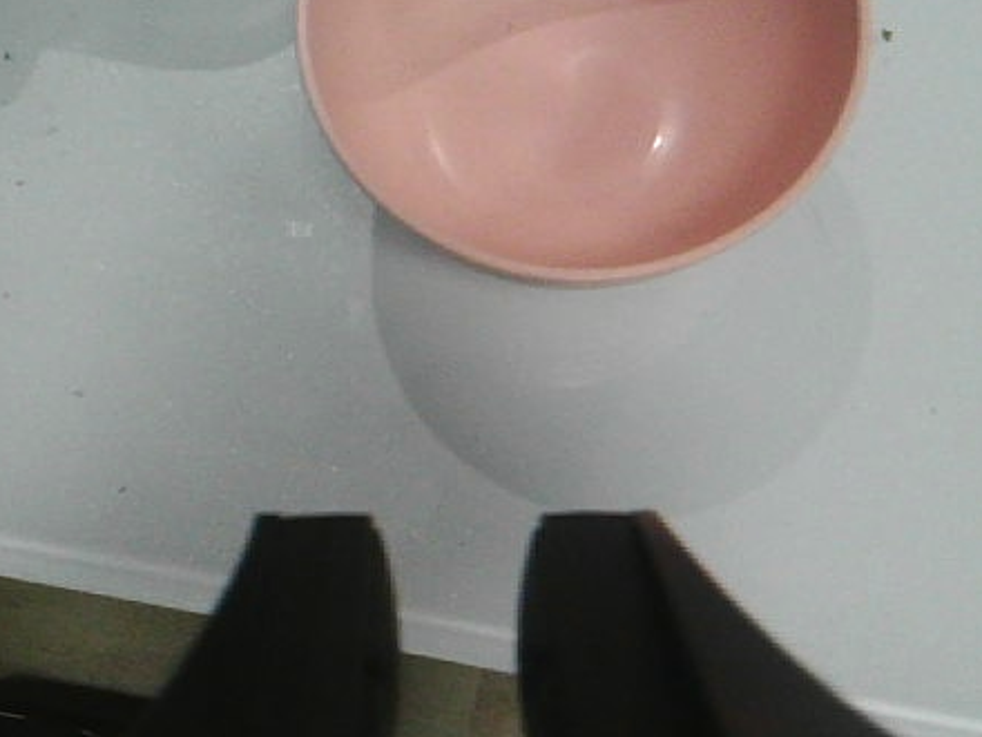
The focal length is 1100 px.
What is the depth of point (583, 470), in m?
0.290
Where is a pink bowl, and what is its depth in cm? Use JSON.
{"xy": [585, 34], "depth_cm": 31.4}
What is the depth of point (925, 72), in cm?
32.0
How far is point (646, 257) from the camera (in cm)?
26.6
